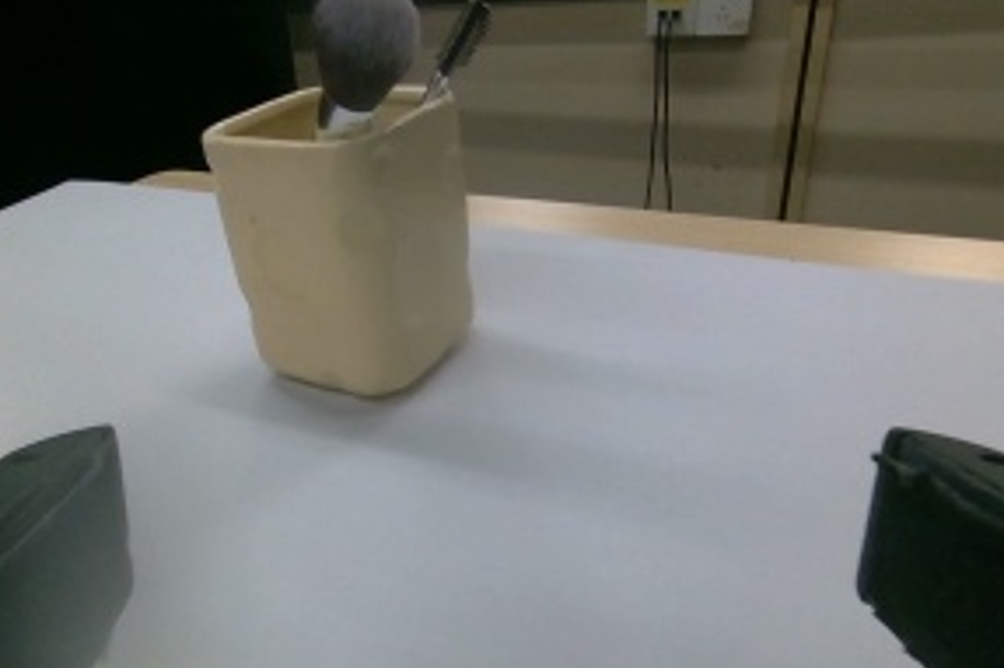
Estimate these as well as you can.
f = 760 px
How broad is the cup, in mm?
95 mm
Could you tell me how far apart the makeup brush near column 365, row 19 and the thin black bristly brush near column 470, row 26 really are, in mm?
68 mm
camera to the thin black bristly brush near column 470, row 26 distance pls
(Unit: mm)
284 mm
